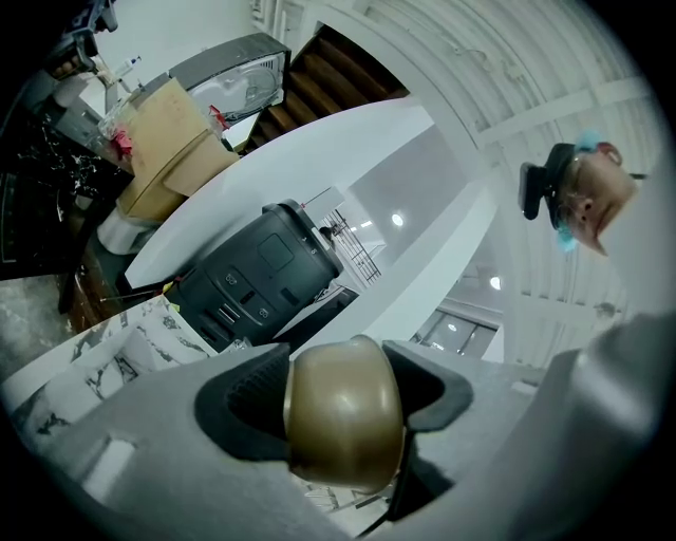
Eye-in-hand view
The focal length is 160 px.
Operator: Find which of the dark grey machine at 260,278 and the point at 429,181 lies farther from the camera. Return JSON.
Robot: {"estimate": "point at 429,181"}
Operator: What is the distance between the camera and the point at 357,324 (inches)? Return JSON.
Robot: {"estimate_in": 23.7}
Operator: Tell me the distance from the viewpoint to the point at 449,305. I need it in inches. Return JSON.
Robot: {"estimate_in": 226.1}
